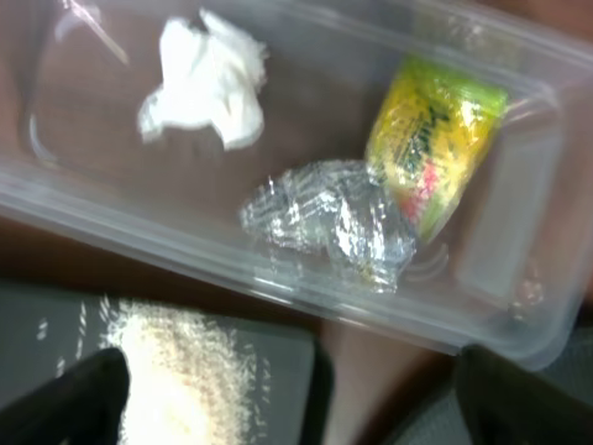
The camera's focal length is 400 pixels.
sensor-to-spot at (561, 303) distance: 262 mm
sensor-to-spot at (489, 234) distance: 264 mm
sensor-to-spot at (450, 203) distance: 214 mm
